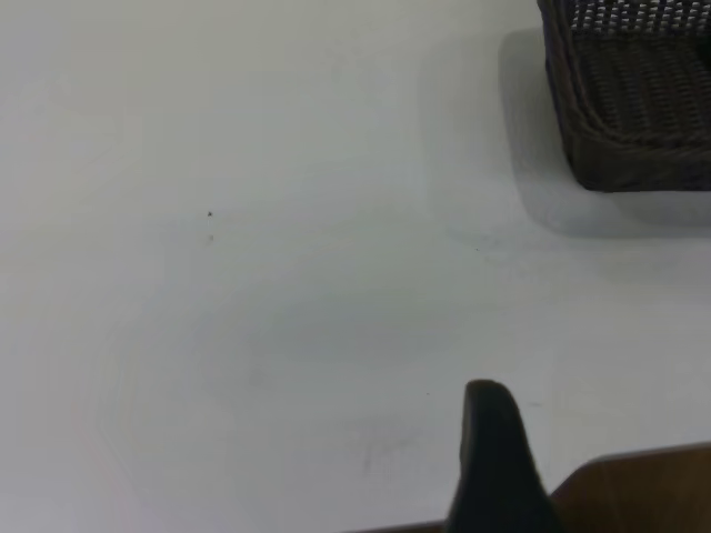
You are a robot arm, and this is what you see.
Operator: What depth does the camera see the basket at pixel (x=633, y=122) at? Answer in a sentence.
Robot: The basket at pixel (x=633, y=122) lies at roughly 510 mm from the camera.
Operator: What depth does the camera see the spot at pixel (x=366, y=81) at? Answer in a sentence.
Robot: The spot at pixel (x=366, y=81) lies at roughly 553 mm from the camera.
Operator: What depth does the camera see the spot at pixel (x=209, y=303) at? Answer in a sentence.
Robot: The spot at pixel (x=209, y=303) lies at roughly 463 mm from the camera.
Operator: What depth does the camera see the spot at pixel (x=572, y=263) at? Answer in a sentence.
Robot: The spot at pixel (x=572, y=263) lies at roughly 474 mm from the camera.
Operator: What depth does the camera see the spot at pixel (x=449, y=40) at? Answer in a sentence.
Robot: The spot at pixel (x=449, y=40) lies at roughly 573 mm from the camera.
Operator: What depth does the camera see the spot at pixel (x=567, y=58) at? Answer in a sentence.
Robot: The spot at pixel (x=567, y=58) lies at roughly 432 mm from the camera.
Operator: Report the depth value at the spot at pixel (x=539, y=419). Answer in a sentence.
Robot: The camera is separated from the spot at pixel (x=539, y=419) by 425 mm.
